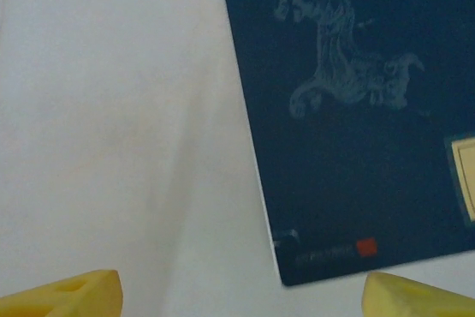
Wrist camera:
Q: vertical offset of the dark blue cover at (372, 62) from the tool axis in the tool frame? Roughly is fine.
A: 2 inches up.
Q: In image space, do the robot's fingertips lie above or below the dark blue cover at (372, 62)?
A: Below.
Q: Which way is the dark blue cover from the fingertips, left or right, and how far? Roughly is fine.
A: 2 inches to the right.
